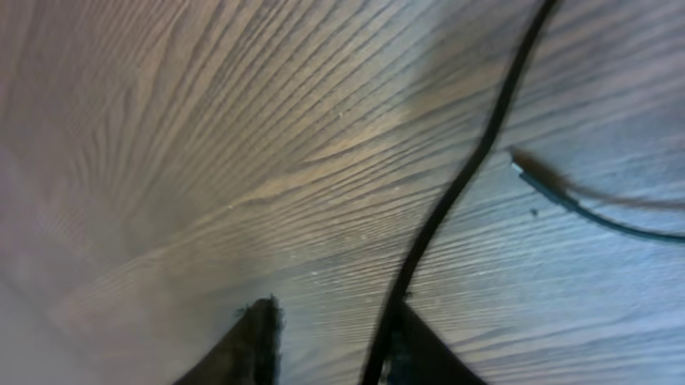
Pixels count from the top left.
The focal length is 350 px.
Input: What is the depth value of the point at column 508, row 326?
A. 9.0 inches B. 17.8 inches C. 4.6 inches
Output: A
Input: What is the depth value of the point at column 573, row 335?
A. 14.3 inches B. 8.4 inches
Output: B
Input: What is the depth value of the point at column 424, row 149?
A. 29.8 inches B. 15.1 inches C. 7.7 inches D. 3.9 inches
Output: C
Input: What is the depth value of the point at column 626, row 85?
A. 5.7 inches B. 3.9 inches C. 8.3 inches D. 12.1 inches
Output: A
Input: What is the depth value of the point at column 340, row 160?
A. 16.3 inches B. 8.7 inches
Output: B
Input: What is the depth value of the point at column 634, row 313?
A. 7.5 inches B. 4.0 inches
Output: A
